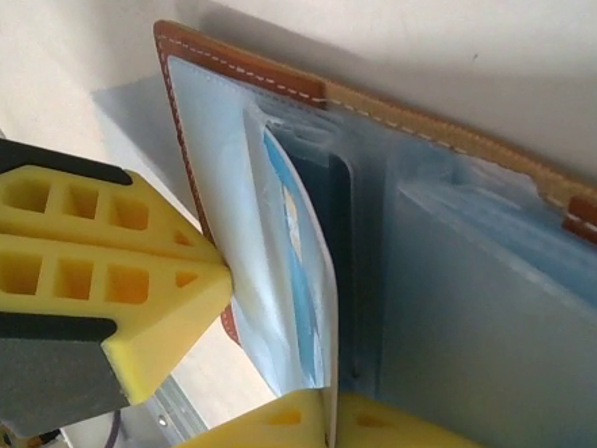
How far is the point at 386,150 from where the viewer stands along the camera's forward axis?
7.8 centimetres

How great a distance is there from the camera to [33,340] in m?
0.111

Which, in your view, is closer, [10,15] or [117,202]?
[117,202]

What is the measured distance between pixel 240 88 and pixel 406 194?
0.041 metres

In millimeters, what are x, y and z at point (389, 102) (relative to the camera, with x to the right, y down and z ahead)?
(14, -18, 79)

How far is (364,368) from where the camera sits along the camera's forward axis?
100mm

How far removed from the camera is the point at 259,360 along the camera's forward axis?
149mm

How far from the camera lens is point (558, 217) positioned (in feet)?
0.202

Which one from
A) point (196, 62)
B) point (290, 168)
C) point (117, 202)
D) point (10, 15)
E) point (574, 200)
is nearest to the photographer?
point (574, 200)

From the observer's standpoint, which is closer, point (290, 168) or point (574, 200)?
point (574, 200)

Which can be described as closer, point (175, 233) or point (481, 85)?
point (481, 85)

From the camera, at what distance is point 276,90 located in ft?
0.309

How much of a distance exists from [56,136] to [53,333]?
0.237 metres

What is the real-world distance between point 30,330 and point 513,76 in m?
0.103

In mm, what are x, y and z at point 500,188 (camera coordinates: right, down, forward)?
(26, -5, 67)

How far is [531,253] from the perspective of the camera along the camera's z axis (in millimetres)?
60

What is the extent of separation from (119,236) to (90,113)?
0.382 ft

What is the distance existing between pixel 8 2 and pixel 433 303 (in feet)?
0.948

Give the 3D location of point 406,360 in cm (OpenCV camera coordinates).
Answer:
(1.8, 2.3, 8.7)

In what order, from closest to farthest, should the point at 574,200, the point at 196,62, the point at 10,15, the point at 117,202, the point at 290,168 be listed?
the point at 574,200 → the point at 290,168 → the point at 196,62 → the point at 117,202 → the point at 10,15

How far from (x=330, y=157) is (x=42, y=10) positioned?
200 millimetres

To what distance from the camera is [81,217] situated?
0.144 meters

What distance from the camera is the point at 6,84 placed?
1.289ft
